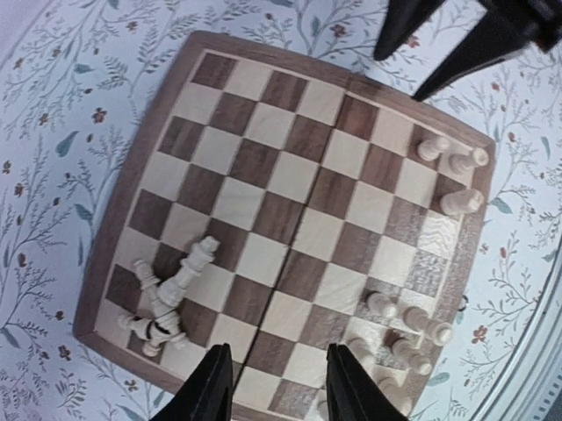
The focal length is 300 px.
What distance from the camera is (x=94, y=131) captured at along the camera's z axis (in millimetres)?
241

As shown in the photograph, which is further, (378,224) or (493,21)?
(378,224)

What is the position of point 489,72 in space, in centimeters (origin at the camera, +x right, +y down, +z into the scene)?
(22.7, -14.4, 24.5)

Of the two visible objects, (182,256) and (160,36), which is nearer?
(182,256)

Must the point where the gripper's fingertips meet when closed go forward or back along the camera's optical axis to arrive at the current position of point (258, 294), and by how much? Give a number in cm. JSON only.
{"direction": "forward", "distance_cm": 10.6}

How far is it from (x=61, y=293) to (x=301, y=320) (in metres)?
0.225

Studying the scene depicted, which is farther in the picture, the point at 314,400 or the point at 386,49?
the point at 314,400

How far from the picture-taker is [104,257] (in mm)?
204

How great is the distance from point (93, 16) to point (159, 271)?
1.013 feet

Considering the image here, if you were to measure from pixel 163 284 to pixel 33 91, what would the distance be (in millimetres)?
284

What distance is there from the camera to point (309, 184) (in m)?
0.207

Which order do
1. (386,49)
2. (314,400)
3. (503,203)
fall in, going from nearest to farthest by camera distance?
(386,49)
(314,400)
(503,203)

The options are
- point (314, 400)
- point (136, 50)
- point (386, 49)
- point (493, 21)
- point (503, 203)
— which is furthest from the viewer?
point (136, 50)

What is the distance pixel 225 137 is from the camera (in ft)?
0.696

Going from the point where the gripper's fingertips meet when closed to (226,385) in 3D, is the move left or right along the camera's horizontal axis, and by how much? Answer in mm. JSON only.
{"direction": "left", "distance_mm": 18}

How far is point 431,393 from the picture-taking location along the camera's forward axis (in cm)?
21.2

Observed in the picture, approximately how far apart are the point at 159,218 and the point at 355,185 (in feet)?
0.469

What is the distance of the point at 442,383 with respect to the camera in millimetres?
213

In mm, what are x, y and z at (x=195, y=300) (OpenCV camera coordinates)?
(-59, 67, 200)

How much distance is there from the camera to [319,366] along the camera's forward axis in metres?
0.193

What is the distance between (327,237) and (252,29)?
0.204 meters

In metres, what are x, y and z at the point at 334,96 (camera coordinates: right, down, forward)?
(0.042, -0.083, 0.214)

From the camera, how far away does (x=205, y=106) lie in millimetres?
215

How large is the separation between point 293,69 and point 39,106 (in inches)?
10.95

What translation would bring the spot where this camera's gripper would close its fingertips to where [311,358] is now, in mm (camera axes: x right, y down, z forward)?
(23, 56, 100)

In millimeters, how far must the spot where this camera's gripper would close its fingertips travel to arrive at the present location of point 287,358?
115

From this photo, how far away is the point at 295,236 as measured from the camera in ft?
0.667
